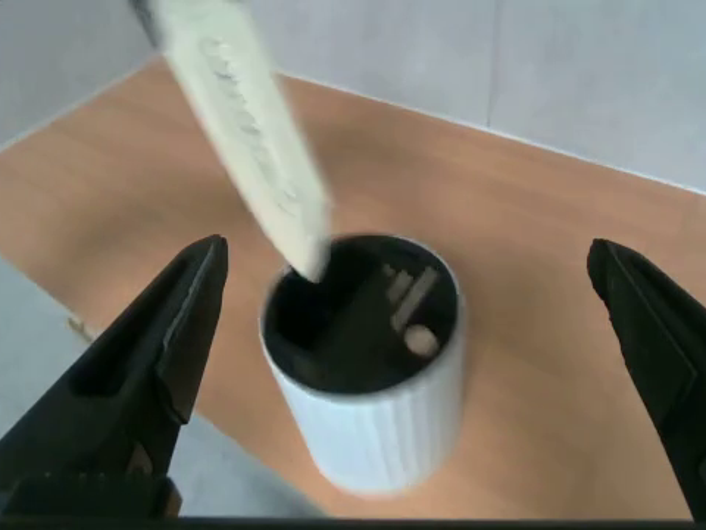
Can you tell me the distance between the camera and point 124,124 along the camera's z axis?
96.2 cm

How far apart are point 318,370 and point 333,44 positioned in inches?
26.13

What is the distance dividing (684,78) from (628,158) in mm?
121

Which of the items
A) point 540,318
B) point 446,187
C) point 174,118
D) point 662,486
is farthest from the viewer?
point 174,118

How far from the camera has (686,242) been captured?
0.561 metres

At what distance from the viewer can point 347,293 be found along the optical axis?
1.174 feet

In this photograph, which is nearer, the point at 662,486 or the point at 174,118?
the point at 662,486

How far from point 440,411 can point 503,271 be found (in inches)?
11.00

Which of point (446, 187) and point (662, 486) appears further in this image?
point (446, 187)

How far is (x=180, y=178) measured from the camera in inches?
32.39

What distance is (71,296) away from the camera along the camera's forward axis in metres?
0.672

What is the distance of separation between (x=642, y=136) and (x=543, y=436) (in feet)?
1.299

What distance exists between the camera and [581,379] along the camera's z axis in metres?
0.483

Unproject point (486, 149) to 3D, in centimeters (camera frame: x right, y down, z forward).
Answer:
(20.2, -17.5, 71.8)

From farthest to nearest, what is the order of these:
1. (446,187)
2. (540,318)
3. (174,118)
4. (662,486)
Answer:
1. (174,118)
2. (446,187)
3. (540,318)
4. (662,486)

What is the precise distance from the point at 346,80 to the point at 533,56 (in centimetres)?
34.9

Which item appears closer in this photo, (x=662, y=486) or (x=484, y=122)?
(x=662, y=486)

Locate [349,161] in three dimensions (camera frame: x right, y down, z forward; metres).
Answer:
(-0.006, -0.166, 0.771)

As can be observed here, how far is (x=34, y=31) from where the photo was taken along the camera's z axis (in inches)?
35.10

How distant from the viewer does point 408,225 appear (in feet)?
2.165

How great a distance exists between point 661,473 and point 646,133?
1.305 feet

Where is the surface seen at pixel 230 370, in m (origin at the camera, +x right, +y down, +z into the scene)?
(-0.138, 0.119, 0.546)

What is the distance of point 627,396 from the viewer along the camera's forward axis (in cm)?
46.3
